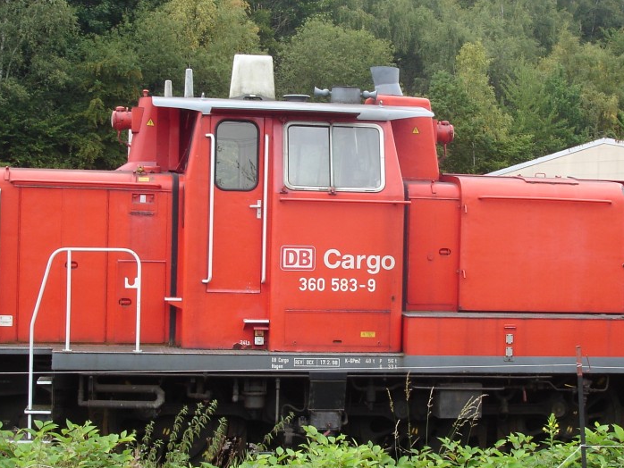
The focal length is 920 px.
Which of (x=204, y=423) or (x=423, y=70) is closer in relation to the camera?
(x=204, y=423)

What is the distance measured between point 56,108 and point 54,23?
4.18 m

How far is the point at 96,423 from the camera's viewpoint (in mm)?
8593

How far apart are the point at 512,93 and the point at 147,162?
194ft

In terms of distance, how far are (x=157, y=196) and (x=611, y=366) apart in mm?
4608

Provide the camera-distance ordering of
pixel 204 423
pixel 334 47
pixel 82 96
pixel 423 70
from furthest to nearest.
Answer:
pixel 423 70 > pixel 334 47 > pixel 82 96 > pixel 204 423

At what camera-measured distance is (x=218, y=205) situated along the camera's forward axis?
8383mm

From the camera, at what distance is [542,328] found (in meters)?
8.61

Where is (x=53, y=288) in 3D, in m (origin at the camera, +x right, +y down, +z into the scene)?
(-2.40, 0.51, 8.59)

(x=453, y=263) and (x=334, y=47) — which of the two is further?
(x=334, y=47)

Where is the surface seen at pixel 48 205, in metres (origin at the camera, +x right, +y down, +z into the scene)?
(-2.45, -0.26, 8.63)

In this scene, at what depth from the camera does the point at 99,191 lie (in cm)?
865

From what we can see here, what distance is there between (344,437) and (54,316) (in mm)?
2968

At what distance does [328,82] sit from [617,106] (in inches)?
1289

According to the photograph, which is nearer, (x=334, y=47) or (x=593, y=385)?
(x=593, y=385)

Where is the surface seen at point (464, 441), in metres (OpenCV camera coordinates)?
(1.52, 2.07, 9.09)

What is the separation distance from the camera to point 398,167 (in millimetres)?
8588

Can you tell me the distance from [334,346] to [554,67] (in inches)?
2973

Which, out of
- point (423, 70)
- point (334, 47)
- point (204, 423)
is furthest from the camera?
point (423, 70)

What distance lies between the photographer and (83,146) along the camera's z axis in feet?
144

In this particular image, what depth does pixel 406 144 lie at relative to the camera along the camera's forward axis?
359 inches

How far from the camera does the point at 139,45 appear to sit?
161 feet

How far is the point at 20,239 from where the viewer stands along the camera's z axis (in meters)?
8.58
